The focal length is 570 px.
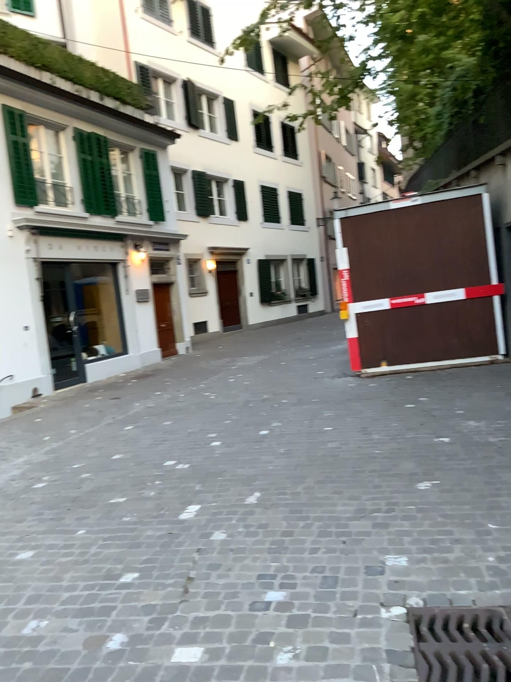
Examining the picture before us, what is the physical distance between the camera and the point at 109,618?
2590 mm

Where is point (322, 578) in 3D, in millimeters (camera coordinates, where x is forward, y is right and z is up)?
(2695, 322, -1162)

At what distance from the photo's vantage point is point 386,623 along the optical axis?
7.54ft

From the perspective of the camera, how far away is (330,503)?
11.8 feet

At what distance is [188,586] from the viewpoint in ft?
9.09

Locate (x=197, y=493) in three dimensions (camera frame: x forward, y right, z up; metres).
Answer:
(4.12, -0.42, -1.16)

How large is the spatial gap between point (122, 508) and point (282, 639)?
1987 mm

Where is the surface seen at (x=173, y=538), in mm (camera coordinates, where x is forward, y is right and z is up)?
(3354, -481, -1209)

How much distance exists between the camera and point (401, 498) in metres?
3.53

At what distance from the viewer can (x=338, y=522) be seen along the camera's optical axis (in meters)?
3.30

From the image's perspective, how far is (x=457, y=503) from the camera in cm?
333

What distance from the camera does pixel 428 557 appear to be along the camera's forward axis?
9.12ft

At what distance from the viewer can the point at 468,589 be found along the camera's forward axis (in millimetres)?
2496

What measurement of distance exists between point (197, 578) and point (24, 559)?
3.81 feet
